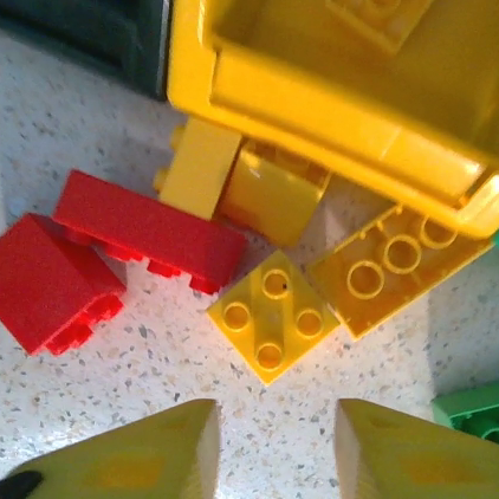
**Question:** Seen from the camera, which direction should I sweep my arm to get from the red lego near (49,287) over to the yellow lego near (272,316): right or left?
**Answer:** Right.

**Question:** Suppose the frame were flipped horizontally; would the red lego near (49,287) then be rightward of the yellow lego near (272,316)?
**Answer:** Yes.

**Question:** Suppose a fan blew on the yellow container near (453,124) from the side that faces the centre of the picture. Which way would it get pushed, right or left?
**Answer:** Right.

